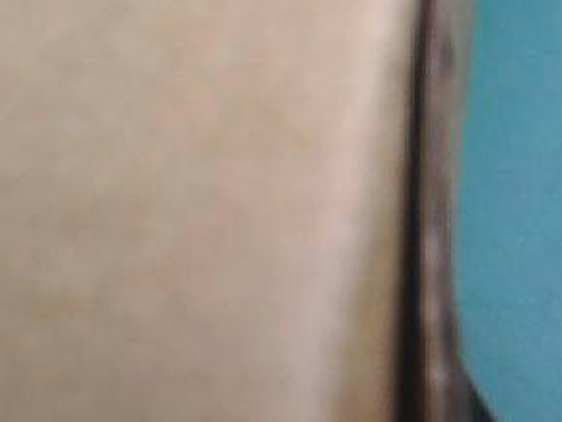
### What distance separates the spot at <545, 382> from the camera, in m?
It's roughly 0.225 m from the lens.

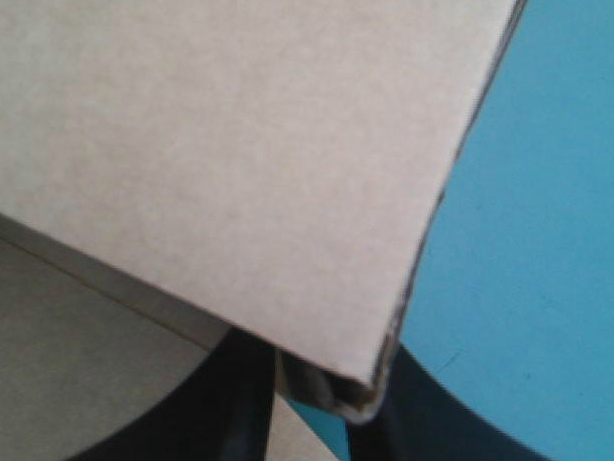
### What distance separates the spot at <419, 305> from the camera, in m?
It's roughly 0.260 m from the lens.

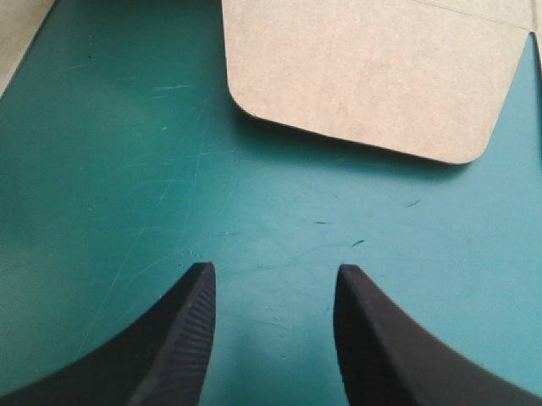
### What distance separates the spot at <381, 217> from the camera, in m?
It's roughly 0.173 m from the lens.

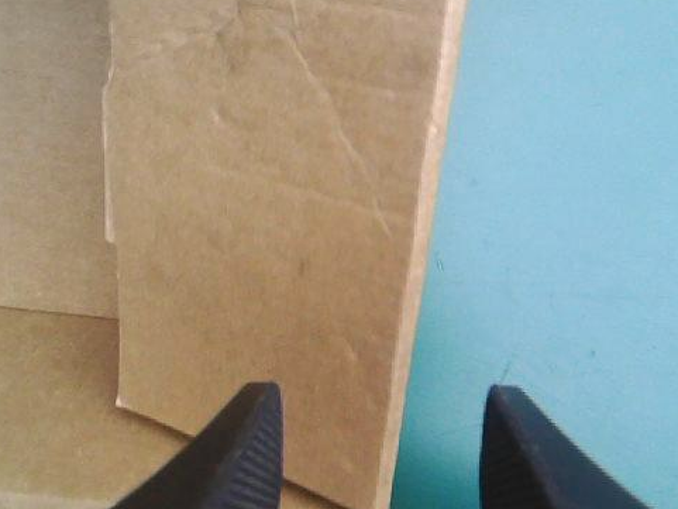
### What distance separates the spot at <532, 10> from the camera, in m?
It's roughly 0.291 m from the lens.

